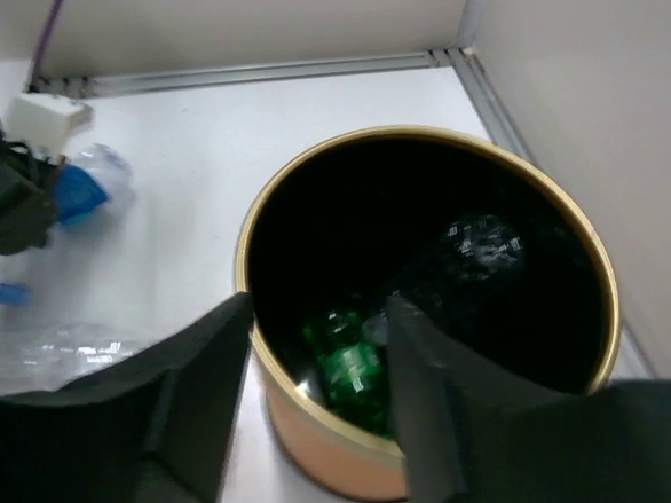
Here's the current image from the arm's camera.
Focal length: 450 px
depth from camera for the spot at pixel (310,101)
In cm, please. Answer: 71.2 centimetres
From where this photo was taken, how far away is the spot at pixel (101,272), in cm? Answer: 53.6 centimetres
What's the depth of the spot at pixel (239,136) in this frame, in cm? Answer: 66.3 centimetres
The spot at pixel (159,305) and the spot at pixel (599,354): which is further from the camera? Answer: the spot at pixel (159,305)
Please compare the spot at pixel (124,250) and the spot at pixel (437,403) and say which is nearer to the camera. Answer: the spot at pixel (437,403)
